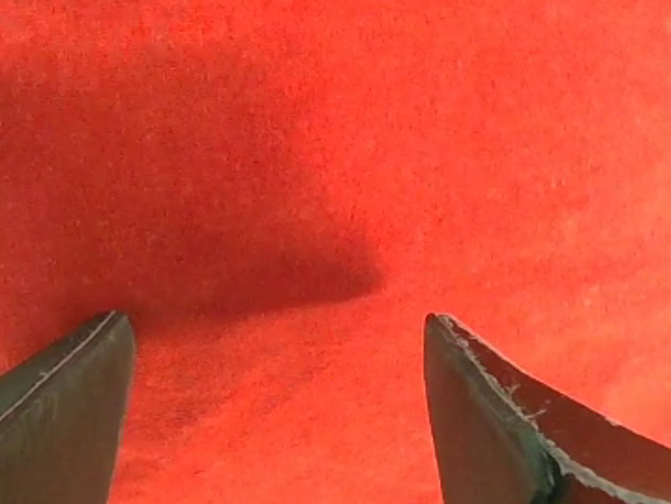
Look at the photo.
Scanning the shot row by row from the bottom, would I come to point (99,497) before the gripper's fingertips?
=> Yes.
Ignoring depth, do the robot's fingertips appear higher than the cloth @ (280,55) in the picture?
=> No.
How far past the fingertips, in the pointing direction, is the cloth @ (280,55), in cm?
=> 3.0 centimeters.
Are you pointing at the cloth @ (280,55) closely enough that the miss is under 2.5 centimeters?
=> No.
